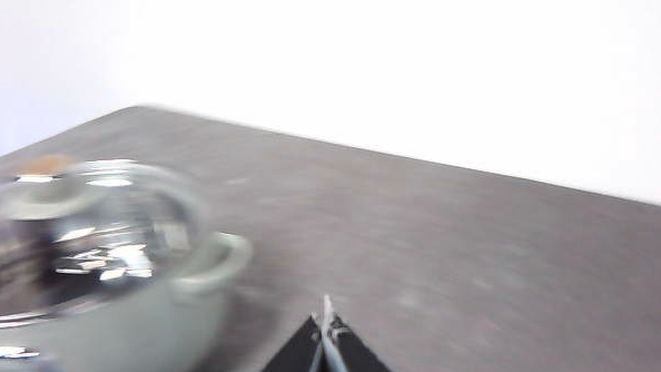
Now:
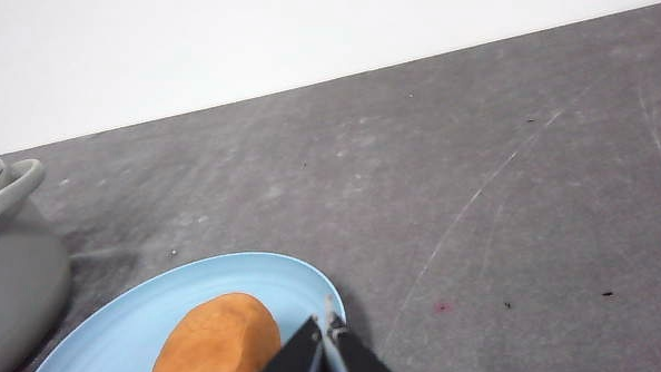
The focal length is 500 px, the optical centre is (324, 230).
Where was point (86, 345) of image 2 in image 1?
out of view
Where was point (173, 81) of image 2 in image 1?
[353, 116]
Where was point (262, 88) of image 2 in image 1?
[430, 154]
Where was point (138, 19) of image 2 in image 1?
[347, 55]
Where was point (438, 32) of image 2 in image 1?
[628, 178]
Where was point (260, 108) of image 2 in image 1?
[422, 178]
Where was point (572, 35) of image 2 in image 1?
out of view
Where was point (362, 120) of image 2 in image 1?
[515, 251]
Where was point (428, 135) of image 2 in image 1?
[576, 310]
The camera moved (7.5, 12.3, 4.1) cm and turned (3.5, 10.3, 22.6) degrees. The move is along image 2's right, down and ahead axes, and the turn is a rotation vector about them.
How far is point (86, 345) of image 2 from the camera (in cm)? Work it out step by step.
Same point in image 1: out of view, so can't triangulate
Depth by eye ≈ 33.5 cm
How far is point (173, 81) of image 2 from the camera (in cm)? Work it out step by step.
Same point in image 1: (353, 116)
Lens distortion: small
With the camera's turn undone = (353, 116) rotated by (-3.5, -10.3, -22.6) degrees = (225, 161)
Shift in y = 161 − 81 = 80 px
Pixels from centre = 161 − 230 = -69 px
Depth = (focal length × move down − pixels from centre × move ahead) ÷ shift = (500 × 12.3 − (-69) × 4.1) ÷ 80 = (6150 − (-282.9)) ÷ 80 = 6432.9 ÷ 80 = 80.4 cm
